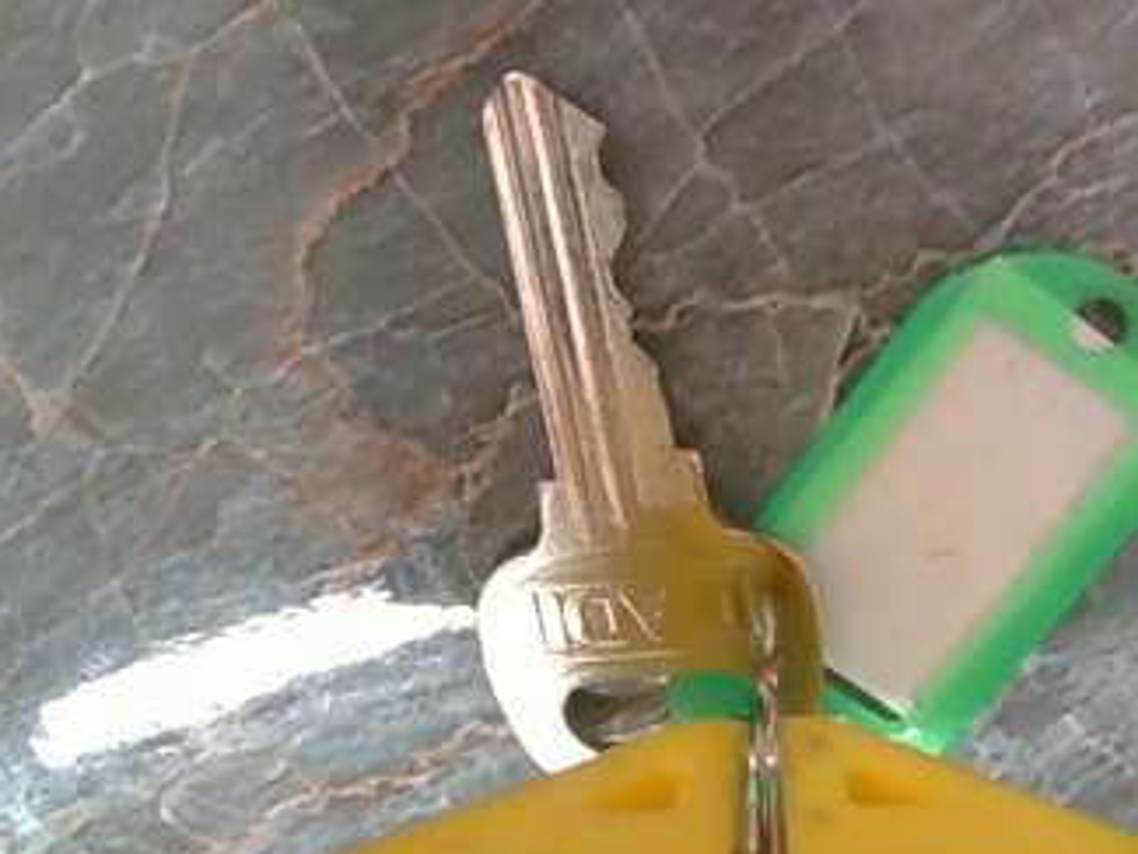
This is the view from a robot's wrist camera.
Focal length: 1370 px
Prompt: Starting at the brass key seen at 635,593 in the picture, which direction, right or left, leads horizontally to the green tag seen at 1017,425?
Response: right

Prompt: If the image's left-right axis were kept as is, which side of the green tag seen at 1017,425 would the brass key seen at 635,593 be on: right or left?
Response: left

